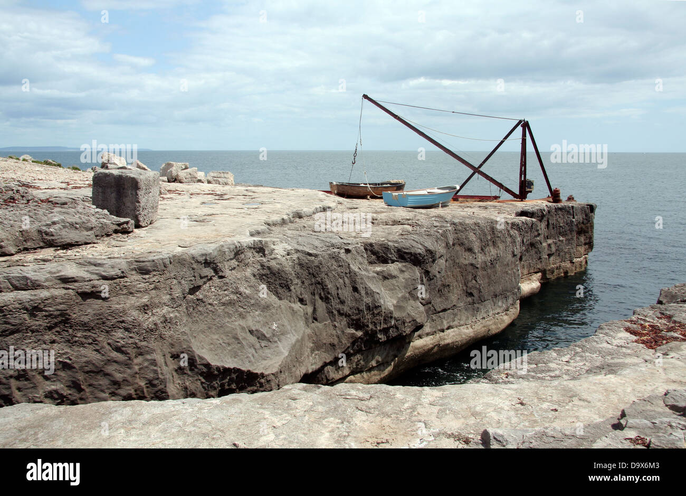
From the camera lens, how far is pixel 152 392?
7.28 meters

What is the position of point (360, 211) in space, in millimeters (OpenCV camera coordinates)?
(578, -1190, 15180)

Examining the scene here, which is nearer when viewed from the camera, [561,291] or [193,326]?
[193,326]

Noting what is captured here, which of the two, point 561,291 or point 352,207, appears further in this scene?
point 561,291

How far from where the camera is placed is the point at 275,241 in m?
9.81

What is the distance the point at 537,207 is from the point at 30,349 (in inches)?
852

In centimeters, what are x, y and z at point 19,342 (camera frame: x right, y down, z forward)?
(-455, 132, 654)

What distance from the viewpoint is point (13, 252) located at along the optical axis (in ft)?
24.6

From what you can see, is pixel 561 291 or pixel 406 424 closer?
pixel 406 424

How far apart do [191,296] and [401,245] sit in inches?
244

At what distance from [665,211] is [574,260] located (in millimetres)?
27567

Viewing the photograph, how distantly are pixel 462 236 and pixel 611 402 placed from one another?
8.67 meters

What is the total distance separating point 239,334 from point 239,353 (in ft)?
1.18

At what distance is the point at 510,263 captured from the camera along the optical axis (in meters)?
17.5

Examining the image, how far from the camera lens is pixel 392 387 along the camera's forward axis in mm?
7648

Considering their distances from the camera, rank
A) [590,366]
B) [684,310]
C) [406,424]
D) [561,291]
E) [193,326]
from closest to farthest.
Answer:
[406,424]
[193,326]
[590,366]
[684,310]
[561,291]

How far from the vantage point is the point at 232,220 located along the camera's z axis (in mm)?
11414

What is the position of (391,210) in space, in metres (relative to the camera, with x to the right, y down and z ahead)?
(1.68, -1.29, 15.98)

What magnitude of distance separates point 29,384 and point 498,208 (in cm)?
1984

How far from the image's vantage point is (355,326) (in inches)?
426

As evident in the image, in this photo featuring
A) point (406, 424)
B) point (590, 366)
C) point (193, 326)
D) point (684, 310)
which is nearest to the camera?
point (406, 424)

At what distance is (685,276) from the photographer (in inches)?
926

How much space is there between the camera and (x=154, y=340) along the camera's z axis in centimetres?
741
